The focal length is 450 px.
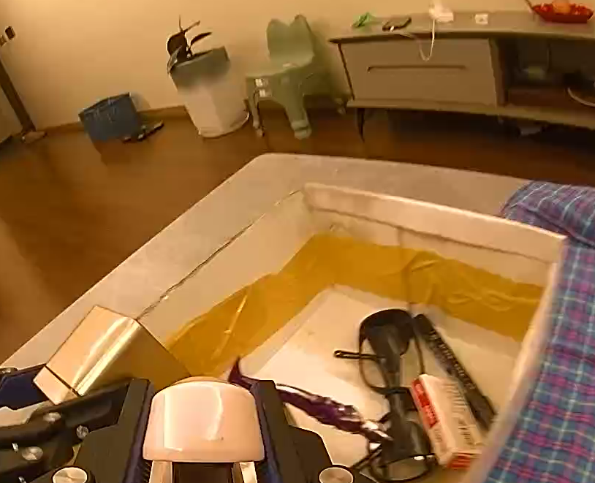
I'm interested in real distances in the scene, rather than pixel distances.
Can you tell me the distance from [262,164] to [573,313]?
54.7 cm

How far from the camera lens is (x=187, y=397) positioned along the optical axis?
8.9 centimetres

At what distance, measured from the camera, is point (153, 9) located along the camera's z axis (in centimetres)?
242.5

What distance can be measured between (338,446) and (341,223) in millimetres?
176

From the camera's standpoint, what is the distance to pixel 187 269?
0.547m

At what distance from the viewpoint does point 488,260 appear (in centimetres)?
29.4

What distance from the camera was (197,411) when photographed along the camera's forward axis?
0.281 ft

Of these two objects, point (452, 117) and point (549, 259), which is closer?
point (549, 259)

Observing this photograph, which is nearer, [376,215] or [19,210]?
[376,215]

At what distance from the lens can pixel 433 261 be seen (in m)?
0.329

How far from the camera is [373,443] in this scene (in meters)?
0.276

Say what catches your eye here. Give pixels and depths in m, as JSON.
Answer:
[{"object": "pink stapler", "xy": [205, 481], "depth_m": 0.084}, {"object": "small red-and-white box", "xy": [450, 424], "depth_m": 0.260}]

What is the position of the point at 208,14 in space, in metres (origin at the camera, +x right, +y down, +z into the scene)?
(-0.432, -1.268, 2.239)

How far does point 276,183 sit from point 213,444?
2.008 ft

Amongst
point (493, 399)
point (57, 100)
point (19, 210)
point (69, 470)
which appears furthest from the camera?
point (57, 100)

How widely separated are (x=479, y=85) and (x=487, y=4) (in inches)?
15.60

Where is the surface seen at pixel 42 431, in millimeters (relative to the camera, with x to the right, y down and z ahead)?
(-86, 66, 127)

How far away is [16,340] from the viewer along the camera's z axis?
4.392ft
